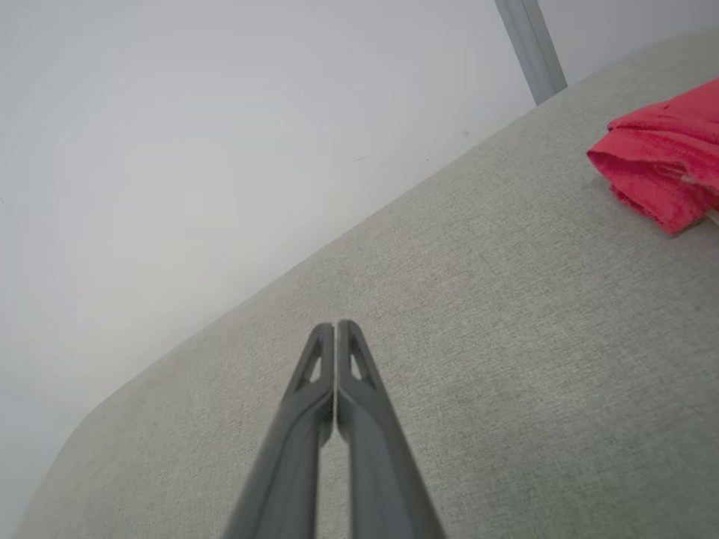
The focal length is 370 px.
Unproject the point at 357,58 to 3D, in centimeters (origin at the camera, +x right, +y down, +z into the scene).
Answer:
(-0.2, -29.3, 51.1)

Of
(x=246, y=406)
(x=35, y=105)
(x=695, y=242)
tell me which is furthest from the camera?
(x=35, y=105)

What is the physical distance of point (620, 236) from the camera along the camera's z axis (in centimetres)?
22.3

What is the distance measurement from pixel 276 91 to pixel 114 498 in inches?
20.78

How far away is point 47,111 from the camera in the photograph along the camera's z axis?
430 mm

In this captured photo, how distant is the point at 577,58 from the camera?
1.797 feet

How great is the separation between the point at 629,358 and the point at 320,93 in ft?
1.60

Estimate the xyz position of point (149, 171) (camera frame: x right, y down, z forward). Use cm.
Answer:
(-29.6, -13.8, 49.8)

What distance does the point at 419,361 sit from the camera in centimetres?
24.0

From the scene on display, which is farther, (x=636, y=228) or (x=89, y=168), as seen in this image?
(x=89, y=168)

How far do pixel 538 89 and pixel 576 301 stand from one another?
473 millimetres

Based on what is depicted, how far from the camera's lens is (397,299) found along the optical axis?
11.54 inches

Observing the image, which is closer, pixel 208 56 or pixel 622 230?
pixel 622 230

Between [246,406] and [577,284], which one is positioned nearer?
[577,284]

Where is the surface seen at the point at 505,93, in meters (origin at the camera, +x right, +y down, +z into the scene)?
(0.215, -0.258, 0.558)

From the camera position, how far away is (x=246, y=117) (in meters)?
0.52

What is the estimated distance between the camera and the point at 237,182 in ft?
1.80

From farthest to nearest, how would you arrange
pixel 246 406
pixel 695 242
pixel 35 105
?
pixel 35 105 → pixel 246 406 → pixel 695 242

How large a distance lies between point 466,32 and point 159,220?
512mm

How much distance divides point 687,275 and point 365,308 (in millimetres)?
197

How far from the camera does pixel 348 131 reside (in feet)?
1.82

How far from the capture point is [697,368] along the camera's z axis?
0.16m

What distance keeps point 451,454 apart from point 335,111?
1.582 ft
